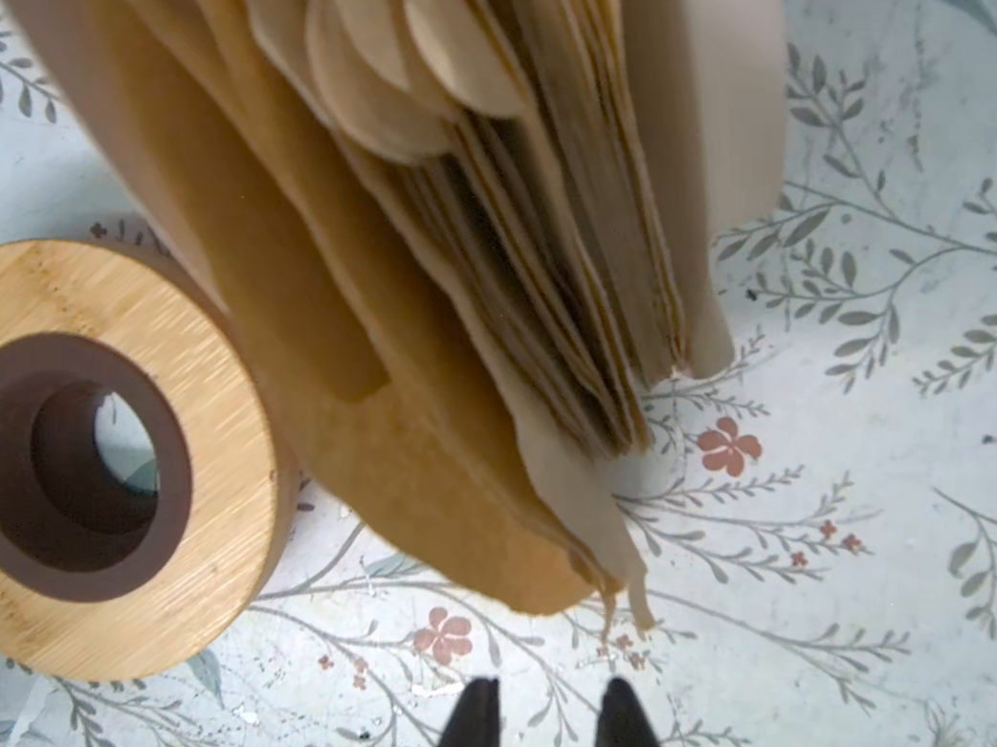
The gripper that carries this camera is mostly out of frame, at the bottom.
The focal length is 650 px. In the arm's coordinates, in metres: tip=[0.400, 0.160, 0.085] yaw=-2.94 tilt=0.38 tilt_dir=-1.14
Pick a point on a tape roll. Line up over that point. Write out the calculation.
Tape roll: pixel (87, 574)
Spot straight below the gripper: (569, 521)
Offset right in the picture: about -0.113 m
Offset up in the picture: about -0.005 m
Picture right, in the arm's axes = (cos(yaw), sin(yaw)) = (cos(-2.94), sin(-2.94)) = (-0.980, -0.200)
Picture up, in the arm's axes = (-sin(yaw), cos(yaw)) = (0.200, -0.980)
Move = offset right * picture right + offset up * picture up = -0.113 * (-0.980, -0.200) + (-0.005) * (0.200, -0.980) = (0.110, 0.028) m
New position = tip + move = (0.400, 0.160) + (0.110, 0.028) = (0.510, 0.188) m
Length of the move = sqrt(0.110^2 + 0.028^2) = 0.114 m
Lined up to begin with (within 0.02 m)? 0.114 >= 0.02, so no
